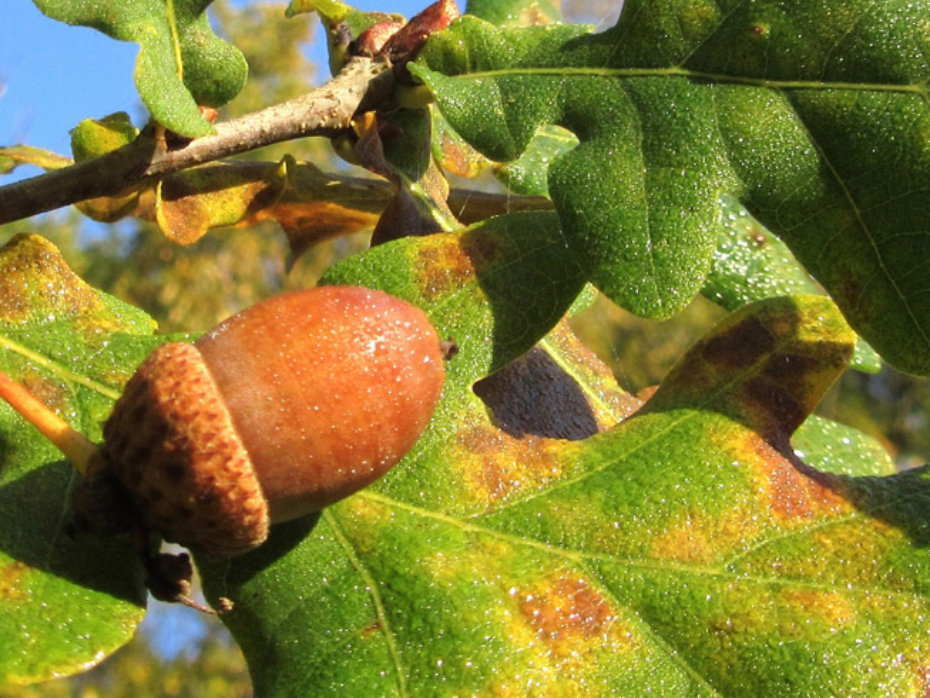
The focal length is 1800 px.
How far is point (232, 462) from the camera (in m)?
0.122
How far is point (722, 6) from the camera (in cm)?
14.8
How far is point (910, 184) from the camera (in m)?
0.140
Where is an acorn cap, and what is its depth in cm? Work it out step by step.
Location: (184, 457)
Opposite edges: (144, 362), (231, 556)
Size in pixels = sqrt((231 - 144)^2 + (556 - 362)^2) = 213 px
Actual size ≈ 1.5 cm
Distance = focal length * actual size / size in pixels = 1800 * 1.5 / 213 = 12.7 cm
